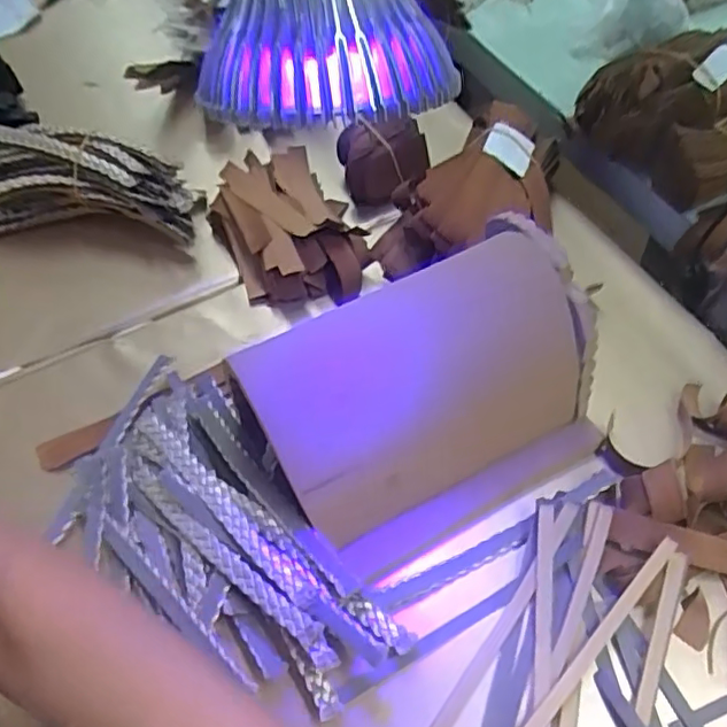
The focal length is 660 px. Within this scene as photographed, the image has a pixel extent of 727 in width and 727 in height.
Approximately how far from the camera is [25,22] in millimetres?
809

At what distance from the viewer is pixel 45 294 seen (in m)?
0.56

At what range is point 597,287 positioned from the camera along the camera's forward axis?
0.49 meters

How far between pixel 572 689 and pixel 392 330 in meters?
0.23

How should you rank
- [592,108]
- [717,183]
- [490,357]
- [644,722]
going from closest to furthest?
[644,722]
[490,357]
[717,183]
[592,108]

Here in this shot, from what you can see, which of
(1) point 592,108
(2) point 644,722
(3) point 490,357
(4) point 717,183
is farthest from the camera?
(1) point 592,108

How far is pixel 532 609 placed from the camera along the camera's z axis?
1.194ft

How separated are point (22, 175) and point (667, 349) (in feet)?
1.73

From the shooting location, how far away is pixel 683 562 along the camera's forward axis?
35.0cm

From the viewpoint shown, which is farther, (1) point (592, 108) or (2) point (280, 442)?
(1) point (592, 108)

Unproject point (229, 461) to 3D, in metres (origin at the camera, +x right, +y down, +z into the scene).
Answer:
(-0.080, 0.061, 0.402)

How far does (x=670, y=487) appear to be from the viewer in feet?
1.20

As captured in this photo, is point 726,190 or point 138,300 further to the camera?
point 138,300

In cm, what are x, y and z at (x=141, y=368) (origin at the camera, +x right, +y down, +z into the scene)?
(-15.8, 0.7, 49.8)

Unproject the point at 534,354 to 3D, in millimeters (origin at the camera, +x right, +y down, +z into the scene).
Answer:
(102, -4, 386)

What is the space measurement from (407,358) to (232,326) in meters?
0.18

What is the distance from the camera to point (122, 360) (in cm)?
50.2

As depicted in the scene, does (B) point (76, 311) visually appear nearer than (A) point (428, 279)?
No

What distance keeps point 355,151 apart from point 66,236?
24.7cm

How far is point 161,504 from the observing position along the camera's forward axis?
0.40m

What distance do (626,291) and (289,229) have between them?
10.08 inches

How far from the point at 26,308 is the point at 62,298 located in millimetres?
28

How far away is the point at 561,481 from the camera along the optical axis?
0.41 metres
